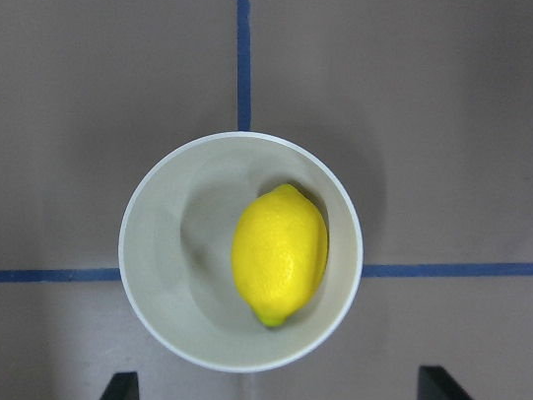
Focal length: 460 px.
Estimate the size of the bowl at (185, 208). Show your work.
True size ≈ 15.2 cm
Edge pixels: (118, 252), (362, 252)
Size in pixels = 362 - 118 = 244 px
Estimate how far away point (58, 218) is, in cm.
36.4
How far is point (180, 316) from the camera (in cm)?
31.9
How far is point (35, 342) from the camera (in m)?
0.375
